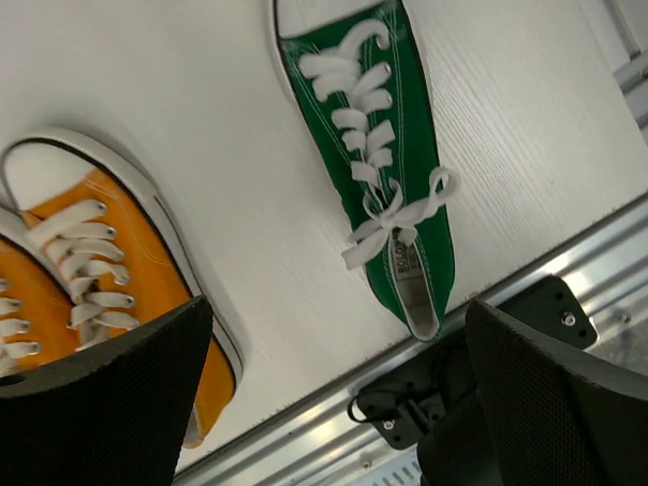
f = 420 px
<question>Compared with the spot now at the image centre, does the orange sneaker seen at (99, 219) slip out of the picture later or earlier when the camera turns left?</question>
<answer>later</answer>
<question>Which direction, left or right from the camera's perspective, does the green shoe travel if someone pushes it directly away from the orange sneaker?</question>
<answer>right</answer>
